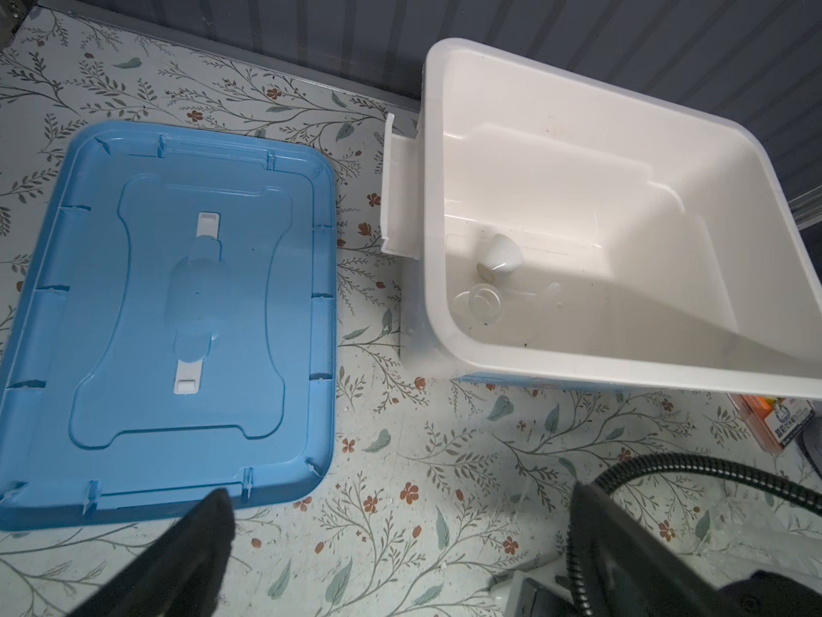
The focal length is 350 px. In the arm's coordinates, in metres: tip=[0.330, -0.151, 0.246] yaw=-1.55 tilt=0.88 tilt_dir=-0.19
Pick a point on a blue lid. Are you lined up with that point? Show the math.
Blue lid: pixel (165, 320)
Spot straight below the gripper: (335, 477)
Error right in the picture ≈ -0.156 m
Error up in the picture ≈ 0.120 m
Picture right, in the arm's axes = (cos(yaw), sin(yaw)) = (cos(-1.55), sin(-1.55)) = (0.021, -1.000)
Picture up, in the arm's axes = (-sin(yaw), cos(yaw)) = (1.000, 0.021)
Move = error right × picture right + error up × picture up = -0.156 × (0.021, -1.000) + 0.120 × (1.000, 0.021) = (0.117, 0.159) m
New position = tip + move = (0.330, -0.151) + (0.117, 0.159) = (0.447, 0.008) m
Length of the move = √(0.117² + 0.159²) = 0.197 m
Lined up (within 0.02 m)? 0.197 ≥ 0.02, so no
